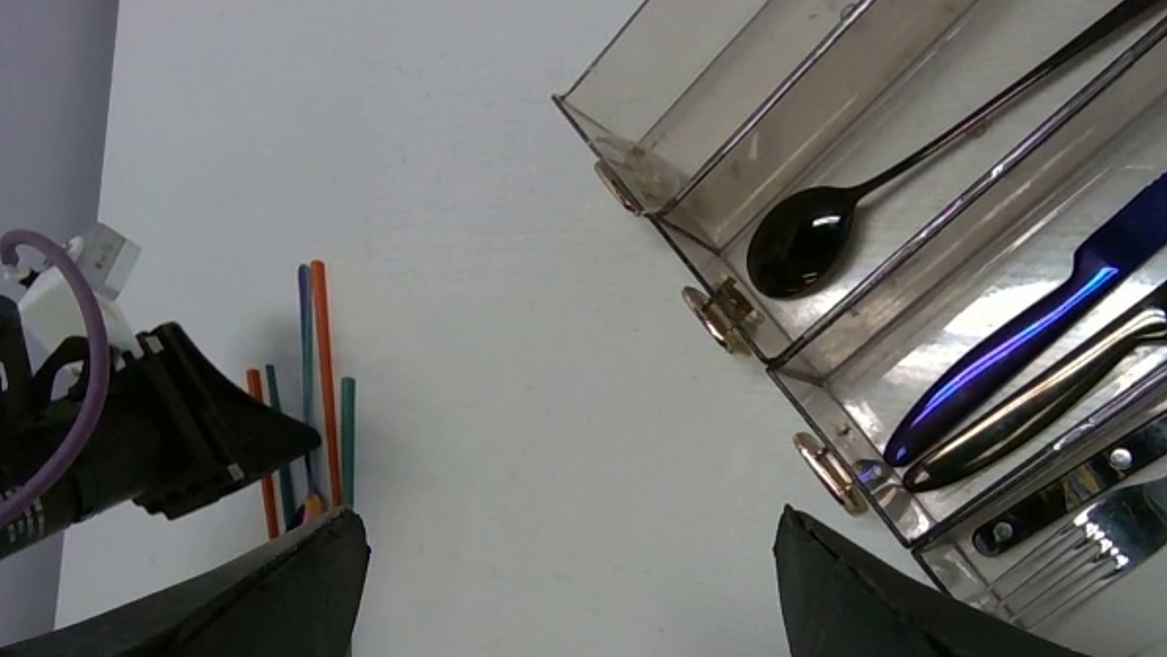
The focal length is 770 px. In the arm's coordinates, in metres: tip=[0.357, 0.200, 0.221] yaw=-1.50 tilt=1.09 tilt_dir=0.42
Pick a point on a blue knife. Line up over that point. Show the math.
Blue knife: at (1072, 292)
Where the gripper would land: (855, 522)
Error right in the picture ≈ 0.083 m
Error up in the picture ≈ 0.084 m
Picture right, in the arm's axes = (cos(yaw), sin(yaw)) = (cos(-1.50), sin(-1.50)) = (0.071, -0.997)
Picture up, in the arm's axes = (-sin(yaw), cos(yaw)) = (0.997, 0.071)
Move = error right × picture right + error up × picture up = 0.083 × (0.071, -0.997) + 0.084 × (0.997, 0.071) = (0.090, -0.077) m
Target = tip + move = (0.357, 0.200) + (0.090, -0.077) = (0.447, 0.123) m
Distance to move = √(0.090² + (-0.077)²) = 0.118 m
Already lined up (within 0.02 m)? 0.118 ≥ 0.02, so no
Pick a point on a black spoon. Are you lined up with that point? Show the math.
Black spoon: at (808, 243)
Where the gripper would land: (855, 522)
Error right in the picture ≈ -0.012 m
Error up in the picture ≈ 0.117 m
Picture right, in the arm's axes = (cos(yaw), sin(yaw)) = (cos(-1.50), sin(-1.50)) = (0.071, -0.997)
Picture up, in the arm's axes = (-sin(yaw), cos(yaw)) = (0.997, 0.071)
Move = error right × picture right + error up × picture up = -0.012 × (0.071, -0.997) + 0.117 × (0.997, 0.071) = (0.116, 0.020) m
Target = tip + move = (0.357, 0.200) + (0.116, 0.020) = (0.473, 0.220) m
Distance to move = √(0.116² + 0.020²) = 0.118 m
Lined up (within 0.02 m)? 0.118 ≥ 0.02, so no
